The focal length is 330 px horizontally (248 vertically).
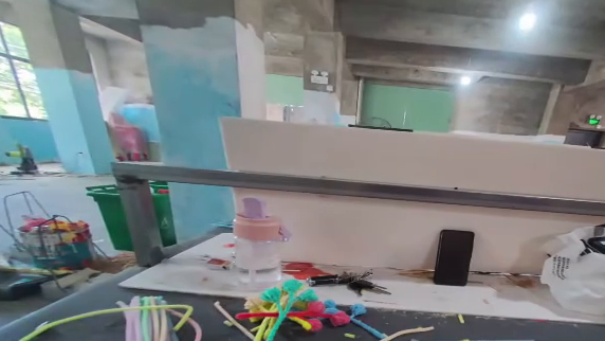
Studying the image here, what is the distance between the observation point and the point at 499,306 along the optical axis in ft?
1.714

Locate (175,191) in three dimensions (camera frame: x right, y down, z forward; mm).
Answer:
(-902, 236, 2818)

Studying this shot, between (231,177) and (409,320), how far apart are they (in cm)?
50.1

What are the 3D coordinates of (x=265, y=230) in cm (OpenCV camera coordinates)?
(-6.8, 14.0, 62.3)

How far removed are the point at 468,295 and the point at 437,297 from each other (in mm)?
72

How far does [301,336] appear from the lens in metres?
0.461

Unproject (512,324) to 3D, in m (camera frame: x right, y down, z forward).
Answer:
(0.365, 0.350, 0.455)

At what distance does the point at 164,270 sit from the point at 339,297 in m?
0.403

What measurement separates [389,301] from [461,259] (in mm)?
214

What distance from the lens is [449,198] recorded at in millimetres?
660

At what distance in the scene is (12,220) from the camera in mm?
2866

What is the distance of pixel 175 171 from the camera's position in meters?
0.751

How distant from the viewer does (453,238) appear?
2.141ft

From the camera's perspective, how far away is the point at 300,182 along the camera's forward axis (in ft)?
2.334

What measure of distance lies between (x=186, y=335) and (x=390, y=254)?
18.45 inches

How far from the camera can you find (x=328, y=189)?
707mm

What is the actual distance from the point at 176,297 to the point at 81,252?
2490 mm

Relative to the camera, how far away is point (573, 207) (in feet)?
2.015
